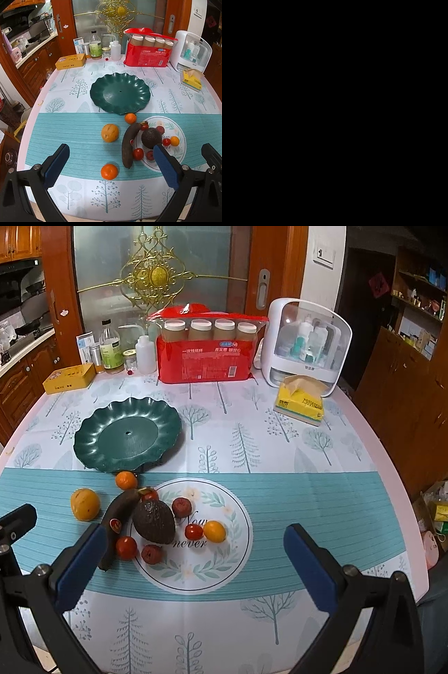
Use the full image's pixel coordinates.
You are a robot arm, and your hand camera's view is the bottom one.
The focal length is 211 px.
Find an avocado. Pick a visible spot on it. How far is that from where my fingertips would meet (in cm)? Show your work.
Where the fingertips would meet: pixel (197, 521), depth ≈ 12.9 cm
Avocado: pixel (154, 521), depth ≈ 28.2 cm
Forward = object depth - fingertip depth = 28.2 - 12.9 = 15.3 cm
Right of the fingertips ≈ -5.8 cm
Down from the fingertips ≈ 4.5 cm
Total distance = √(forward² + right² + down²) = √(15.3² + (-5.8)² + 4.5²) = 17.0 cm
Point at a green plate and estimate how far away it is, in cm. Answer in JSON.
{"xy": [127, 440], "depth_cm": 43.8}
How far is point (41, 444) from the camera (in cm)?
43.7
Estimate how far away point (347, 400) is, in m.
0.61
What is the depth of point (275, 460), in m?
0.42
